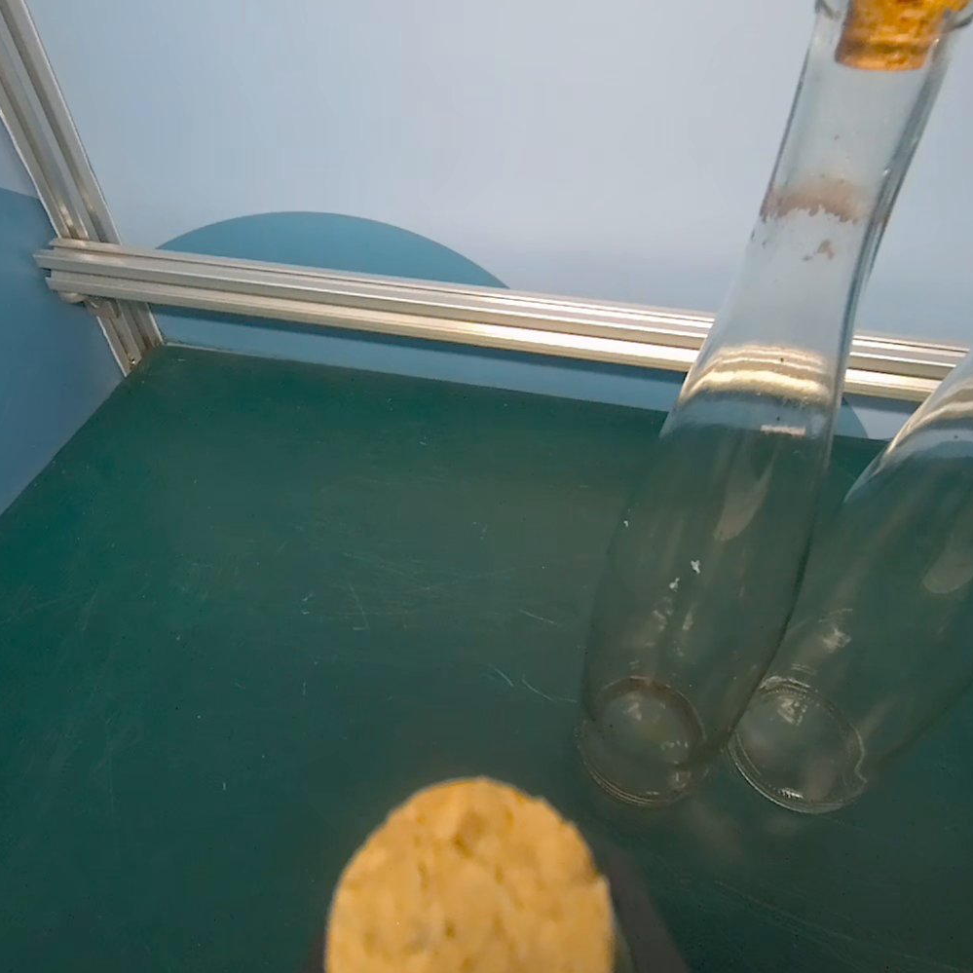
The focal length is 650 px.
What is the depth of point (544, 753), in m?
0.347
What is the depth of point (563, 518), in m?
0.453
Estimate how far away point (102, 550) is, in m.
0.439
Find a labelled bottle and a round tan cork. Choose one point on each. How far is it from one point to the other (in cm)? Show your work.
Labelled bottle: at (939, 542), depth ≈ 20.5 cm
Round tan cork: at (471, 900), depth ≈ 7.2 cm
Gap across the image ≈ 14.8 cm
Depth gap = 20.5 - 7.2 = 13.3 cm
Distance = √(gap across the image² + depth gap²) = √(14.8² + 13.3²) = 19.9 cm
